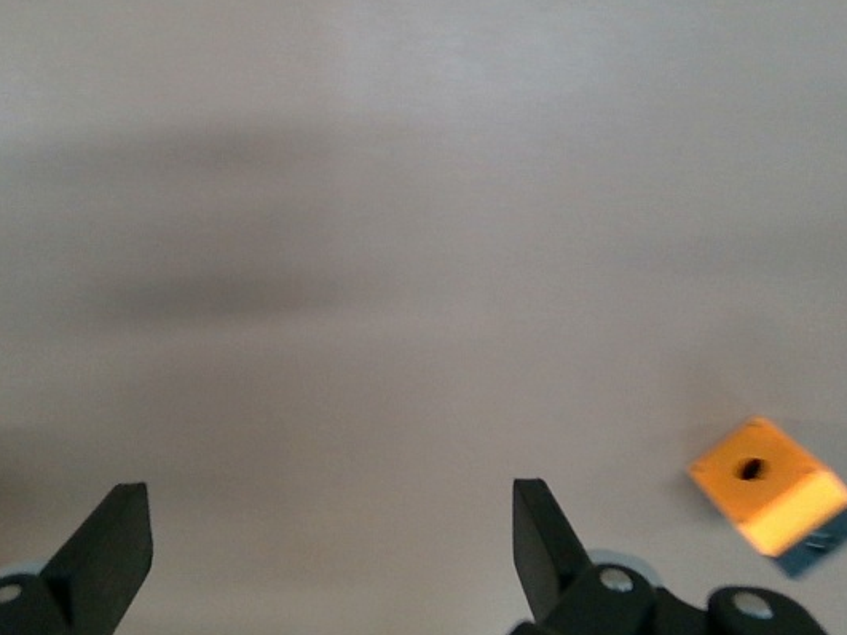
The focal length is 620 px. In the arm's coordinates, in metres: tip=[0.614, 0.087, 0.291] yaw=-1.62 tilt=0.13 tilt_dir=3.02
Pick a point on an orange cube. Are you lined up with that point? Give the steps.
Orange cube: at (766, 485)
Spot straight below the gripper: (357, 246)
Error right in the image ≈ 0.297 m
Error up in the image ≈ -0.170 m
Image right, in the arm's axes = (cos(yaw), sin(yaw)) = (cos(-1.62), sin(-1.62)) = (-0.049, -0.999)
Image up, in the arm's axes = (-sin(yaw), cos(yaw)) = (0.999, -0.049)
Move = error right × image right + error up × image up = 0.297 × (-0.049, -0.999) + (-0.170) × (0.999, -0.049) = (-0.184, -0.288) m
Goal = tip + move = (0.614, 0.087) + (-0.184, -0.288) = (0.430, -0.201) m
Length of the move = √((-0.184)² + (-0.288)²) = 0.342 m
Lined up (within 0.02 m)? 0.342 ≥ 0.02, so no
